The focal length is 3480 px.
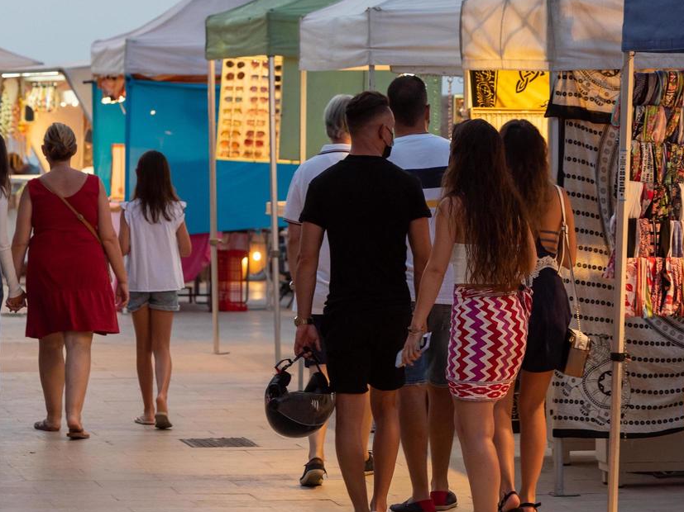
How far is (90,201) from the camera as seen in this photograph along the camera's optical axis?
18743mm

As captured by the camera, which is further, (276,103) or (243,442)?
(276,103)

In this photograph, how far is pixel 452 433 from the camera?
48.1ft

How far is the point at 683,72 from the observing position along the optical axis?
15.1 metres

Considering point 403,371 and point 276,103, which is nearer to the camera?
point 403,371

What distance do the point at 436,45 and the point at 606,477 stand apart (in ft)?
14.7

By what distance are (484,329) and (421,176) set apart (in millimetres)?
2302

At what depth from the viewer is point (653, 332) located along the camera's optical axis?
53.0 ft

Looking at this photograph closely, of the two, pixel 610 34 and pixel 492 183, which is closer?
pixel 492 183

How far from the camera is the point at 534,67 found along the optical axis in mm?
16844

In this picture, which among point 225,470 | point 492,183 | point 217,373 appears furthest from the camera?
point 217,373

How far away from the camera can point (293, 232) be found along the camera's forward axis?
50.5ft

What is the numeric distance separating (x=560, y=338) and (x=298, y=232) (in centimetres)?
216

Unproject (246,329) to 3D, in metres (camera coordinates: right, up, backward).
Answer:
(-0.90, -0.69, -32.80)

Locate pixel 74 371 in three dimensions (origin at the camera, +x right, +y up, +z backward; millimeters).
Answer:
(-1472, -636, -19230)

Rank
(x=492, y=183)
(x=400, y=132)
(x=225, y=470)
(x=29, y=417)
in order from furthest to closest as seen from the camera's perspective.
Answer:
(x=29, y=417) > (x=225, y=470) > (x=400, y=132) > (x=492, y=183)

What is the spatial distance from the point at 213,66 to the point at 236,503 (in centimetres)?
1287

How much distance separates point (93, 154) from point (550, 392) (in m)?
23.8

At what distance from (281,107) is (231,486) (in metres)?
12.5

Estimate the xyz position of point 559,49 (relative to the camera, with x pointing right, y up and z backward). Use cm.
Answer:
(94, 90, -1508)

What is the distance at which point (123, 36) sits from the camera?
114 feet

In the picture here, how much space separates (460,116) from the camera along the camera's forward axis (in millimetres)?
25801

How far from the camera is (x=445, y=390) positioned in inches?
572
